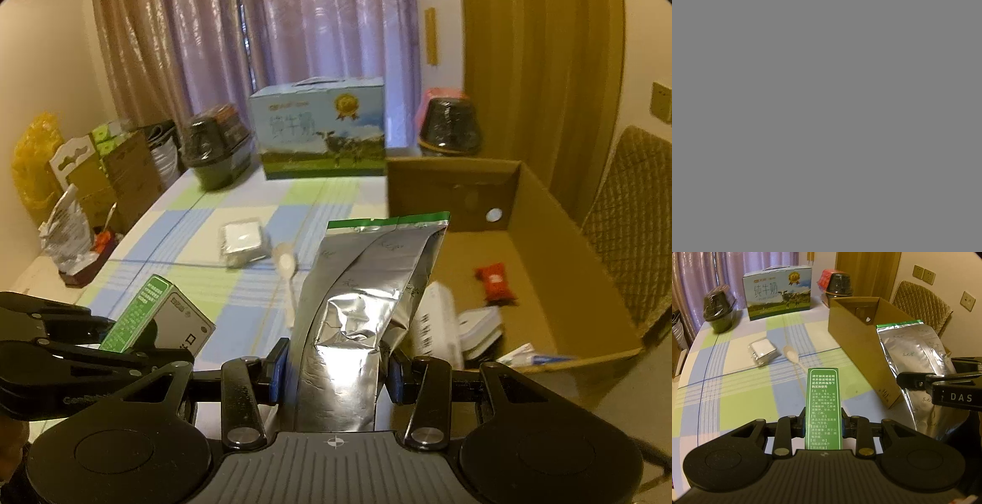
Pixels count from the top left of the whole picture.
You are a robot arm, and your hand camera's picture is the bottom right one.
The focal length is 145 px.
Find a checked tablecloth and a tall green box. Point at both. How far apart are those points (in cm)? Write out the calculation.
Checked tablecloth: pixel (736, 392), depth ~ 31.8 cm
Tall green box: pixel (822, 404), depth ~ 11.9 cm
Difference in the image plane ~ 22.3 cm
Depth difference = 31.8 - 11.9 = 19.9 cm
Straight-line distance = sqrt(difference in the image plane**2 + depth difference**2) = sqrt(22.3**2 + 19.9**2) = 29.9 cm
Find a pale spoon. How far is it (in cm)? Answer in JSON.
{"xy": [792, 355], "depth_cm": 40.6}
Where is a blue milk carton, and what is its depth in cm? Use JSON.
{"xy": [778, 292], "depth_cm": 49.2}
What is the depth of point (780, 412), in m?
0.296
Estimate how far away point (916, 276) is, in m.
0.641
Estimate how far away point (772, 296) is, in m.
0.493
